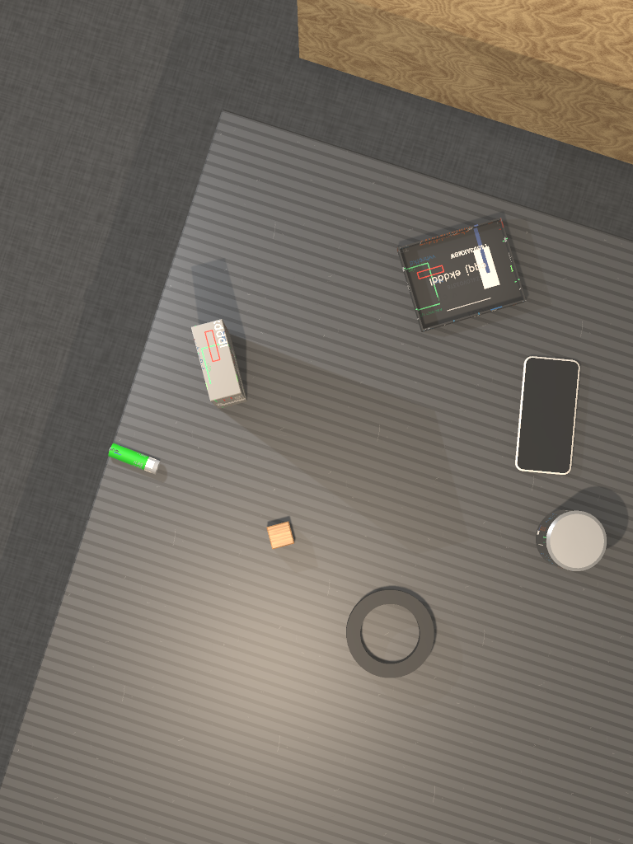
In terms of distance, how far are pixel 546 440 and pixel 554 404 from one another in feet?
0.156

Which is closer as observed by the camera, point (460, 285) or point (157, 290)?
point (460, 285)

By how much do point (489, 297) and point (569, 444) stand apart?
216mm

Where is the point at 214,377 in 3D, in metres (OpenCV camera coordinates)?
(-0.121, -0.052, 2.013)

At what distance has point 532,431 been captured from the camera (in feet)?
7.152

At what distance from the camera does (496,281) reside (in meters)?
2.194

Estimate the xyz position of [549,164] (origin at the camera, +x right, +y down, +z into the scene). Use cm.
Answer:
(43.2, -47.8, 315.2)

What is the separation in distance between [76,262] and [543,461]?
1.262 meters

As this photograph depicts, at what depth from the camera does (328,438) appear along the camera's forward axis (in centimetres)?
218.8

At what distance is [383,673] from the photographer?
215.1 centimetres

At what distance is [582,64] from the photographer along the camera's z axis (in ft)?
8.675

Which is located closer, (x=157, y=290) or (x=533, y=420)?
(x=533, y=420)

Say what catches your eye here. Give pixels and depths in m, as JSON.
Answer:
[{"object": "cube", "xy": [280, 535], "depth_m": 2.154}, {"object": "phone", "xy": [547, 415], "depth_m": 2.181}]

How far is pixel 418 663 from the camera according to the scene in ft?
7.058

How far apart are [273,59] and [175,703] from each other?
1.433 meters

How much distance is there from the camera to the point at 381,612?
85.75 inches

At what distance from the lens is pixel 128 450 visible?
2.172 meters
